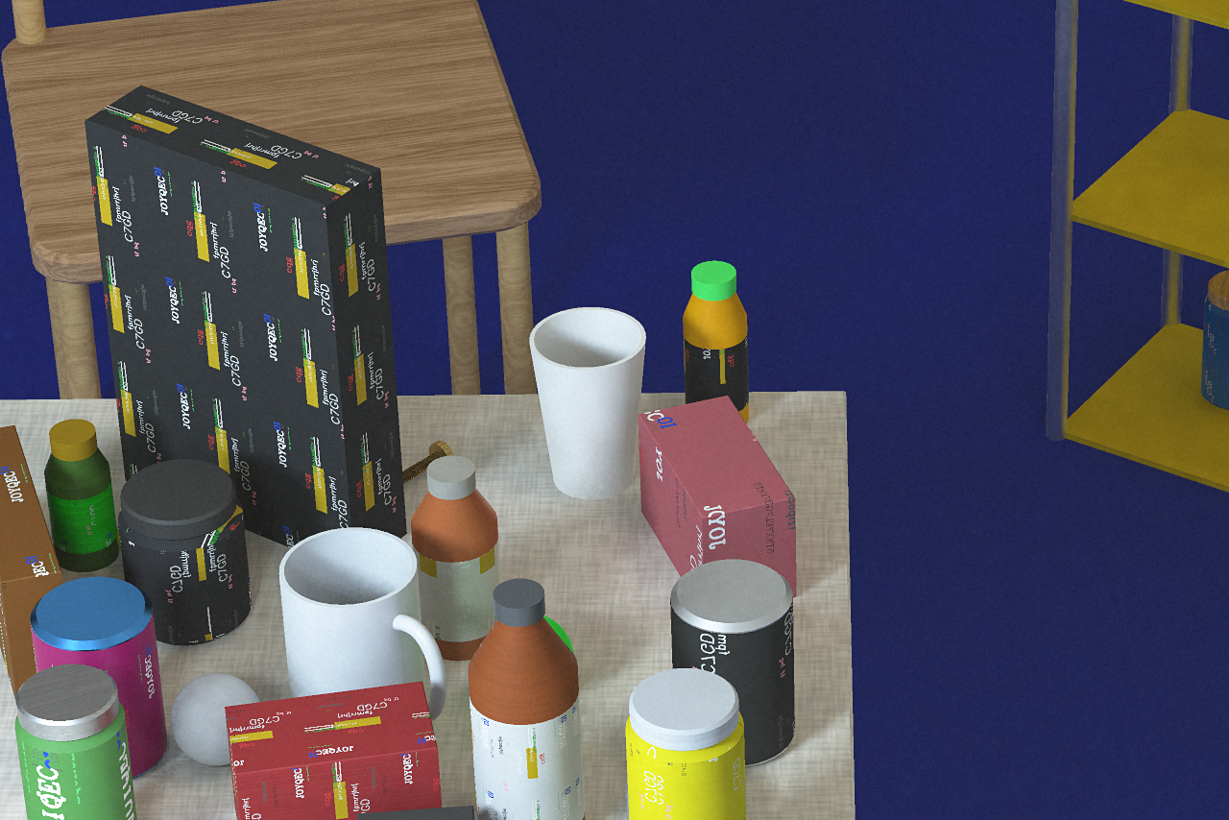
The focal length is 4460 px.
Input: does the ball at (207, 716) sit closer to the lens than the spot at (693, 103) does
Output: yes
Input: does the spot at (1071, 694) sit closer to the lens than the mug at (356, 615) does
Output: no
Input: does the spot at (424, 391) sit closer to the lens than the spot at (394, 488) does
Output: no
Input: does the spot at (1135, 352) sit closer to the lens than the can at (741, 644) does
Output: no
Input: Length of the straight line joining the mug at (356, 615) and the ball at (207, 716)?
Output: Somewhere around 0.11 meters.
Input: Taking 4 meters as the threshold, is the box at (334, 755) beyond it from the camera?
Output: no
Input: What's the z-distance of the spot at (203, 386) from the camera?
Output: Looks like 2.91 meters.
